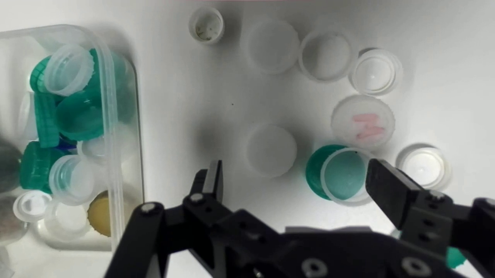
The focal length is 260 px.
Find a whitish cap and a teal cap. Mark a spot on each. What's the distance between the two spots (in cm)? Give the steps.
Whitish cap: pixel (271, 151), depth: about 19.6 cm
Teal cap: pixel (315, 172), depth: about 19.1 cm
Difference across the image: about 3.5 cm
Depth difference = 19.6 - 19.1 = 0.5 cm
Straight-line distance = sqrt(difference across the image^2 + depth difference^2) = sqrt(3.5^2 + 0.5^2) = 3.5 cm
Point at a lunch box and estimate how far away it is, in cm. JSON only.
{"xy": [110, 127], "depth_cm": 17.6}
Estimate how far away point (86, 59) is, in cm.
19.5
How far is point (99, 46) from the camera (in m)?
0.175
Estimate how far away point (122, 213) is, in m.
0.183
